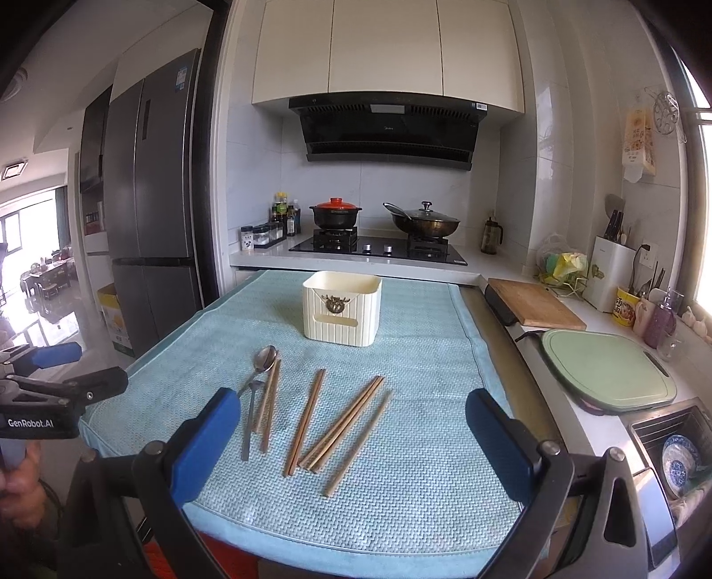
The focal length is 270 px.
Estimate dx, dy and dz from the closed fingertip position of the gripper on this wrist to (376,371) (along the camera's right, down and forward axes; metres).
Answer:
(0.045, 0.084, 0.381)

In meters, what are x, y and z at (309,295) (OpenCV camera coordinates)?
(-0.088, -0.025, 0.567)

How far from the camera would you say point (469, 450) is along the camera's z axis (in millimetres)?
333

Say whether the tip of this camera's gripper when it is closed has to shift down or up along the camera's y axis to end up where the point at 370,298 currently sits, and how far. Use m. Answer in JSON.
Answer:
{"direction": "up", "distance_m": 0.055}

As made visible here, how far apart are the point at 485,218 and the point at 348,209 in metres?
0.791

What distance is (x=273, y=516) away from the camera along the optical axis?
240mm

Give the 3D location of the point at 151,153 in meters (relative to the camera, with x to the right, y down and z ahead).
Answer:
(-0.970, -0.747, 0.891)

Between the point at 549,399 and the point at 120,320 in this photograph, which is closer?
the point at 549,399

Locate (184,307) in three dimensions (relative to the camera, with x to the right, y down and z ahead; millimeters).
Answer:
(-836, -1, 1178)

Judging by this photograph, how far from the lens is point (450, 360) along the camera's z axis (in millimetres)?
549

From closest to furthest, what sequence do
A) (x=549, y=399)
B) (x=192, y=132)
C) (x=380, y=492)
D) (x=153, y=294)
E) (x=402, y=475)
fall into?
(x=380, y=492), (x=402, y=475), (x=549, y=399), (x=192, y=132), (x=153, y=294)

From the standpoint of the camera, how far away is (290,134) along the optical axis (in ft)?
4.436

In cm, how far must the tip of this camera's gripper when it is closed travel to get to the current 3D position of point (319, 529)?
23.8

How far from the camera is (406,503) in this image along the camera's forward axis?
26.4cm

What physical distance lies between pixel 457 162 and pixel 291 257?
964 millimetres

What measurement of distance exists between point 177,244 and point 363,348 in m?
1.021

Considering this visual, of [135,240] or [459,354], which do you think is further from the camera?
[135,240]

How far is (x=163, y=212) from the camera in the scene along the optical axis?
1001 mm

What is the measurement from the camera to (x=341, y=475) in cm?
30.2

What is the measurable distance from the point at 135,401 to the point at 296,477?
0.340 meters

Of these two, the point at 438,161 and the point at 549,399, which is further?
the point at 438,161

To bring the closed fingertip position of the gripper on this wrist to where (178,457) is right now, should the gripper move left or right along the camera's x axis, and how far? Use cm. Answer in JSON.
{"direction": "left", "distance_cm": 5.6}

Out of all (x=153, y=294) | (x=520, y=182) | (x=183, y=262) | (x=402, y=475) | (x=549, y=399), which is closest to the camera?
(x=402, y=475)

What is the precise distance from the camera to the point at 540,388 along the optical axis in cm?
43.9

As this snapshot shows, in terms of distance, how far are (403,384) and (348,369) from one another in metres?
0.108

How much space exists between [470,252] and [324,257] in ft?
2.422

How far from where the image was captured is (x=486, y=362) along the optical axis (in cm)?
53.6
